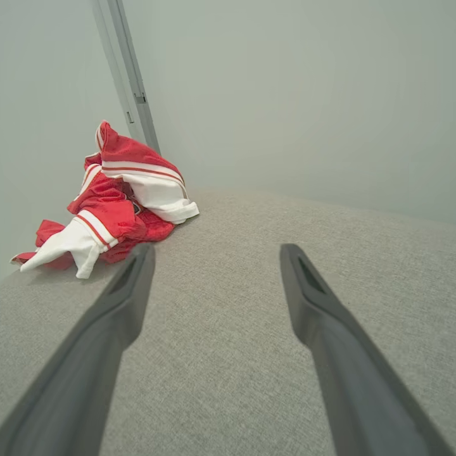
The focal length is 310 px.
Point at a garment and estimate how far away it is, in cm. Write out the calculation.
Position in the image: (117, 203)
Edges: (78, 278), (158, 155)
Size in the image = sqrt((158 - 78)^2 + (278 - 155)^2) = 147 px
Actual size: about 19.2 cm
Depth = focal length * actual size / size in the image = 310 * 19.2 / 147 = 40.5 cm
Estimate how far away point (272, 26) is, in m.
0.650
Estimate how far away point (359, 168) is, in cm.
66.7
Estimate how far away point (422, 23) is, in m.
0.487
